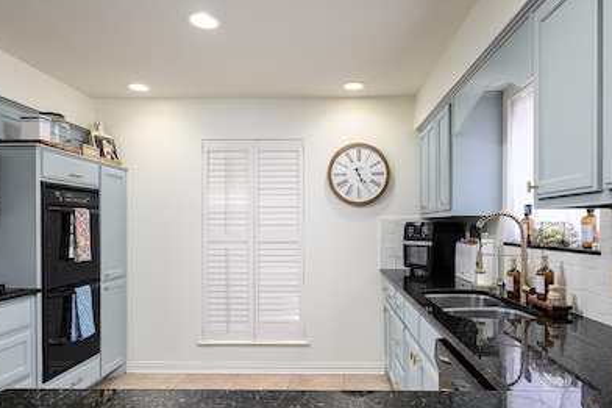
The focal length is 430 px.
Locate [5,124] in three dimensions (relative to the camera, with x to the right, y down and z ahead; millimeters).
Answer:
(-2047, -533, 3081)

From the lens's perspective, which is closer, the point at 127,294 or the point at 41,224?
the point at 41,224

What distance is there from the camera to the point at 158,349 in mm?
3896

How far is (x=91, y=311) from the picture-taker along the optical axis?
3276 millimetres

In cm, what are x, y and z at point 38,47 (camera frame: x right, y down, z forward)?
(-176, -102, 300)

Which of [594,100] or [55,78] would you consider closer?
[594,100]

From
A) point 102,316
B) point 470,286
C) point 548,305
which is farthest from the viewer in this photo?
point 102,316

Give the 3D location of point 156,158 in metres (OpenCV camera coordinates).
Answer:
(-1.34, -0.40, 4.00)

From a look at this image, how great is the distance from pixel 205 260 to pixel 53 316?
50.5 inches

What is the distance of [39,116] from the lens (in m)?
3.05

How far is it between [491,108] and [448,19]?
634 millimetres

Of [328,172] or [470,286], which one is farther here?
[328,172]

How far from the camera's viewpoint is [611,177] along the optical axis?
3.77 feet

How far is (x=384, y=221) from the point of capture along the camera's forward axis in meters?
3.85

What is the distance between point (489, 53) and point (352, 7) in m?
0.78

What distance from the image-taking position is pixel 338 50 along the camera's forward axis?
2.94m

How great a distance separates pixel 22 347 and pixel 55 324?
0.90 feet

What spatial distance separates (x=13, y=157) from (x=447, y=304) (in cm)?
292

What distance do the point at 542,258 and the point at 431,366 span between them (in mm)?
771

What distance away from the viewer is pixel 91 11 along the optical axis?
250 centimetres

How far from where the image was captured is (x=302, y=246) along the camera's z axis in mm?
3872

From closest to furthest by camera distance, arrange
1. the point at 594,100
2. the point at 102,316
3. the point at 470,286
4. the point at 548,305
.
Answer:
the point at 594,100
the point at 548,305
the point at 470,286
the point at 102,316

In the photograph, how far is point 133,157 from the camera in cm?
403
